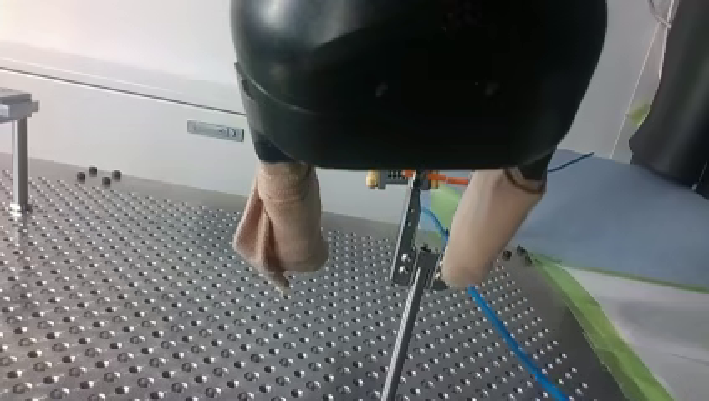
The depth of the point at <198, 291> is 0.418 m.
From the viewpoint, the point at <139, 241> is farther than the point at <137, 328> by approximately 0.123 m.
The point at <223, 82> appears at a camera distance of 1.192 m.
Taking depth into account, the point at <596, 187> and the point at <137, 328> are 0.948 m apart.
